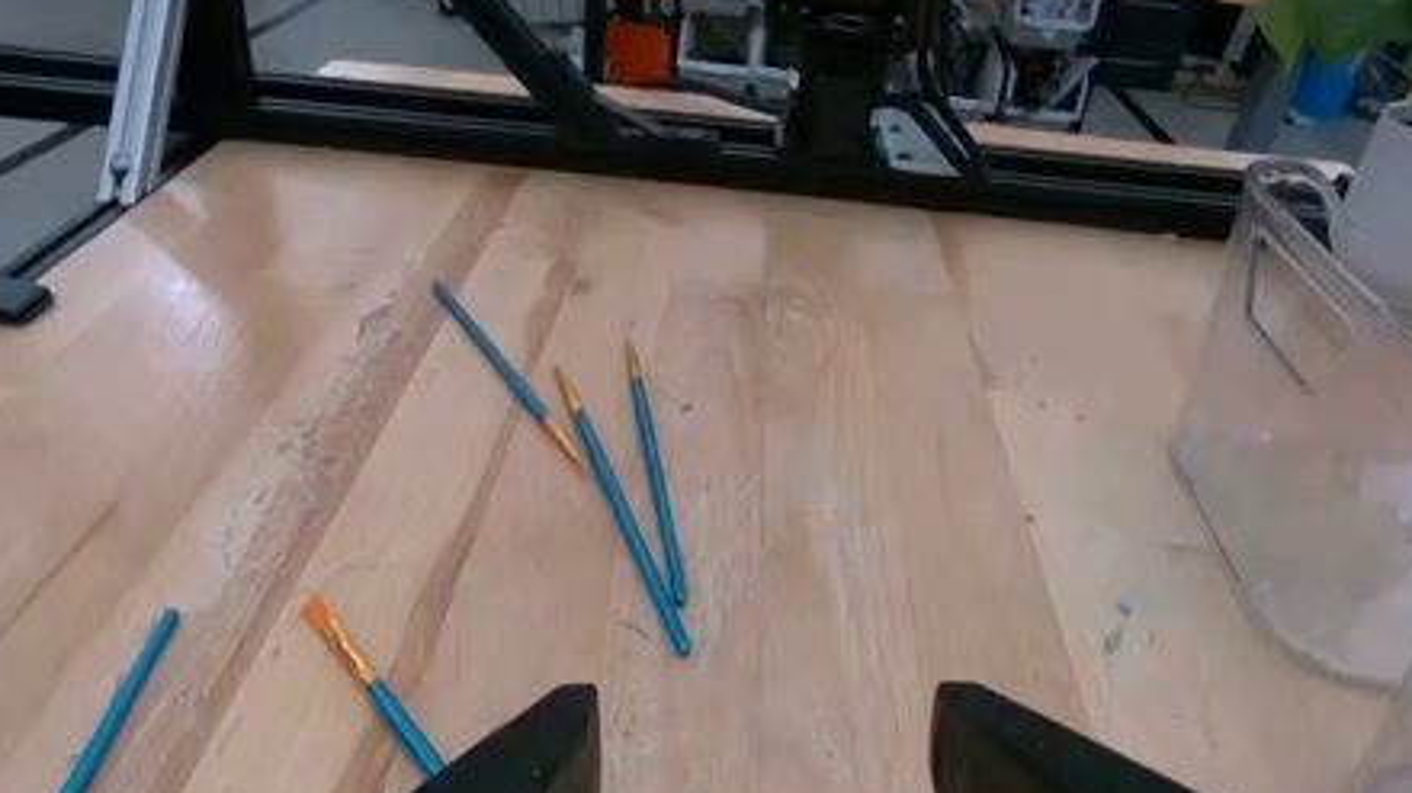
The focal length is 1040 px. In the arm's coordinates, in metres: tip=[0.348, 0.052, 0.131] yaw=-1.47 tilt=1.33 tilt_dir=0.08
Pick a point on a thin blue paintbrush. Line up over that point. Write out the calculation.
Thin blue paintbrush: at (319, 614)
Going straight down, the gripper lands: below the image
Offset right in the image ≈ -0.106 m
Offset up in the image ≈ 0.160 m
Image right, in the arm's axes = (cos(yaw), sin(yaw)) = (cos(-1.47), sin(-1.47)) = (0.101, -0.995)
Image up, in the arm's axes = (-sin(yaw), cos(yaw)) = (0.995, 0.101)
Move = offset right × image right + offset up × image up = -0.106 × (0.101, -0.995) + 0.160 × (0.995, 0.101) = (0.148, 0.122) m
Goal = tip + move = (0.348, 0.052) + (0.148, 0.122) = (0.496, 0.174) m
Length of the move = √(0.148² + 0.122²) = 0.192 m
Lined up to begin with (within 0.02 m)? 0.192 ≥ 0.02, so no
